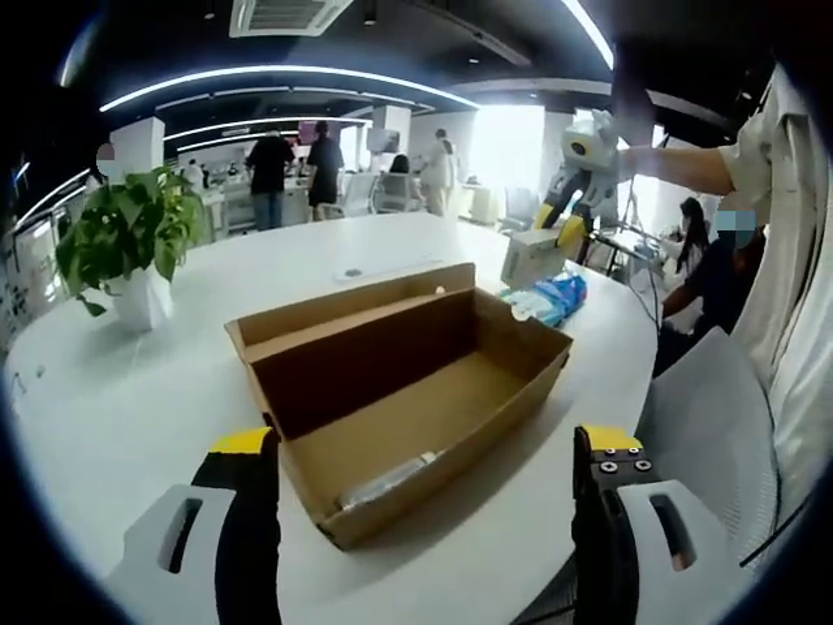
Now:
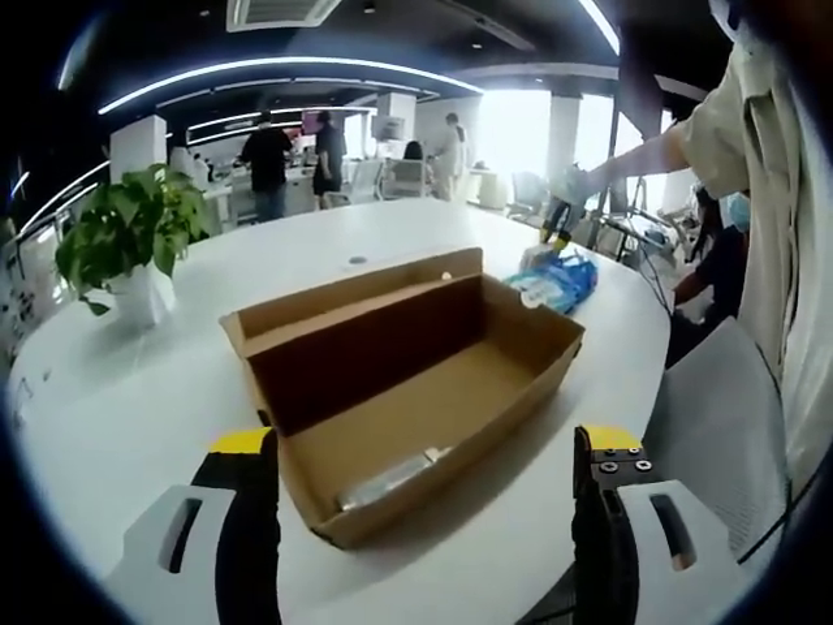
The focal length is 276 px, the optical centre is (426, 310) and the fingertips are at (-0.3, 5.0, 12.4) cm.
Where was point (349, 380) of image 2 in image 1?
[348, 387]
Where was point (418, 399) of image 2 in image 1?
[414, 406]
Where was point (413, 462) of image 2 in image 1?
[410, 465]
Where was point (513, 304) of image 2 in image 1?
[504, 316]
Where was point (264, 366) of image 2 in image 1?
[266, 372]
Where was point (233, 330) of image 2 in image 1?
[236, 336]
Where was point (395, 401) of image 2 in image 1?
[392, 408]
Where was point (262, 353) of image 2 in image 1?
[265, 359]
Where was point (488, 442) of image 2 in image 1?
[480, 447]
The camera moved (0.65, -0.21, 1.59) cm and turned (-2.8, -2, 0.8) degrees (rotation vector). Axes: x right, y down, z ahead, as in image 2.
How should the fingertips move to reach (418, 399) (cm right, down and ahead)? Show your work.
Same point in image 1: (414, 406)
Lens distortion: small
Without the rotation = (414, 406) rotated by (2.8, 2, -0.8) degrees = (425, 391)
Disparity in y = 391 - 399 = -8 px, too small to triangulate
Depth ≈ 28.1 cm
Right of the camera ≈ -0.9 cm
Down from the camera ≈ 9.4 cm
Offset = (right, down, depth) - fingertips = (-0.9, 9.4, 28.1) - (-0.3, 5.0, 12.4) = (-0.6, 4.4, 15.7) cm
Would the fingertips close on that exact spot? no
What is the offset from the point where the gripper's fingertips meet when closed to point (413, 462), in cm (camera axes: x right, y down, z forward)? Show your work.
Same point in image 1: (410, 465)
Lens distortion: significant, but it mostly cancels in the depth
Without the rotation = (410, 465) rotated by (2.8, 2, -0.8) degrees = (422, 448)
Disparity in y = 448 - 462 = -14 px
Pixels from centre = 448 - 310 = 138 px
Depth = (focal length * move down - pixels from centre * move ahead) / disparity = (276 * (-0.21) - 138 * 1.59) / (-14) = (-57.96 - 219.42) / (-14) = -277.38 / (-14) = 19.8 cm
Right of the camera ≈ -1.0 cm
Down from the camera ≈ 12.3 cm
Offset = (right, down, depth) - fingertips = (-1.0, 12.3, 19.8) - (-0.3, 5.0, 12.4) = (-0.7, 7.3, 7.4) cm
Would the fingertips close on that exact spot? no
